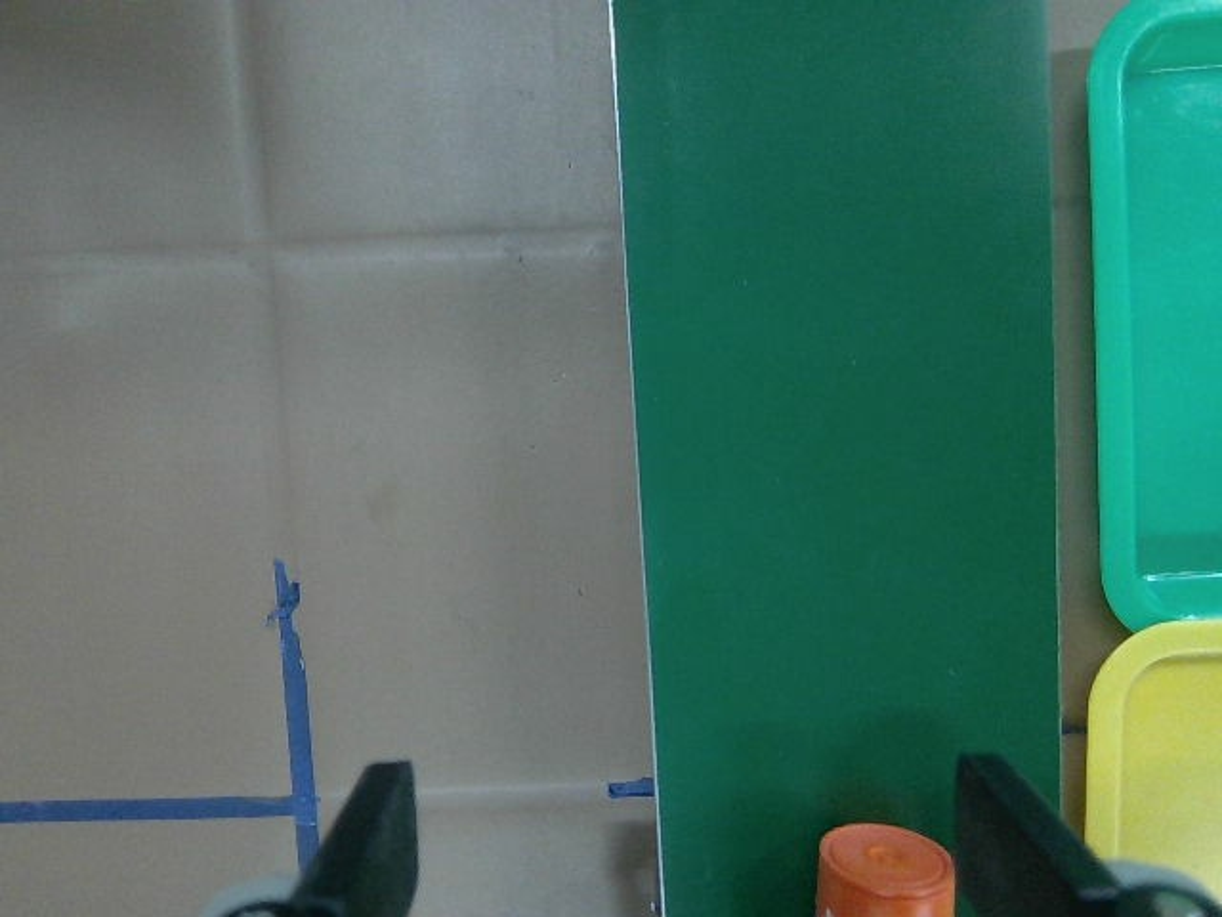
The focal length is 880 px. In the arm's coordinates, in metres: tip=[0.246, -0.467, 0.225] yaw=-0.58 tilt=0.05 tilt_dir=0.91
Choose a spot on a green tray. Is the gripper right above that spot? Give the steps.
Green tray: pixel (1156, 67)
Spot straight below the gripper: (649, 603)
Gap right in the picture ≈ 0.216 m
Gap up in the picture ≈ 0.206 m
Picture right, in the arm's axes = (cos(yaw), sin(yaw)) = (cos(-0.58), sin(-0.58)) = (0.836, -0.548)
Picture up, in the arm's axes = (-sin(yaw), cos(yaw)) = (0.548, 0.836)
Move = gap right × picture right + gap up × picture up = 0.216 × (0.836, -0.548) + 0.206 × (0.548, 0.836) = (0.293, 0.054) m
Goal = tip + move = (0.246, -0.467) + (0.293, 0.054) = (0.539, -0.413) m
Distance to move = √(0.293² + 0.054²) = 0.298 m
Lined up (within 0.02 m)? 0.298 ≥ 0.02, so no
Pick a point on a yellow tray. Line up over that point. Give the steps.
Yellow tray: pixel (1156, 696)
Spot straight below the gripper: (649, 603)
Gap right in the picture ≈ 0.226 m
Gap up in the picture ≈ -0.062 m
Picture right, in the arm's axes = (cos(yaw), sin(yaw)) = (cos(-0.58), sin(-0.58)) = (0.836, -0.548)
Picture up, in the arm's axes = (-sin(yaw), cos(yaw)) = (0.548, 0.836)
Move = gap right × picture right + gap up × picture up = 0.226 × (0.836, -0.548) + (-0.062) × (0.548, 0.836) = (0.155, -0.176) m
Goal = tip + move = (0.246, -0.467) + (0.155, -0.176) = (0.401, -0.643) m
Distance to move = √(0.155² + (-0.176)²) = 0.235 m
Lined up already (within 0.02 m)? 0.235 ≥ 0.02, so no
